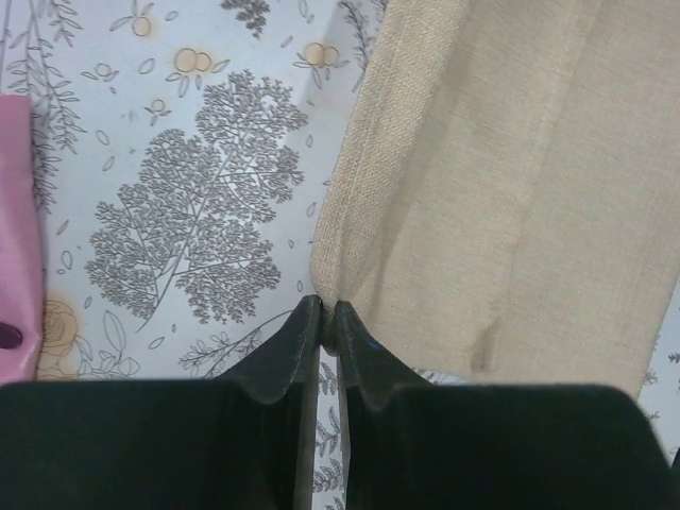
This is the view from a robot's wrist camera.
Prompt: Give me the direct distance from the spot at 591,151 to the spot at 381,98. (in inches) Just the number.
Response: 5.2

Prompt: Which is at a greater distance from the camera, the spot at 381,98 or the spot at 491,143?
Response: spot at 491,143

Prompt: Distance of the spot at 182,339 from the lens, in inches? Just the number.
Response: 8.0

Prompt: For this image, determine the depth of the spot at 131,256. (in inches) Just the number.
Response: 7.8

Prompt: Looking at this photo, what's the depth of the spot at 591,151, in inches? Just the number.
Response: 8.2

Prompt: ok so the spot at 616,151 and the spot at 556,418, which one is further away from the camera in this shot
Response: spot at 616,151

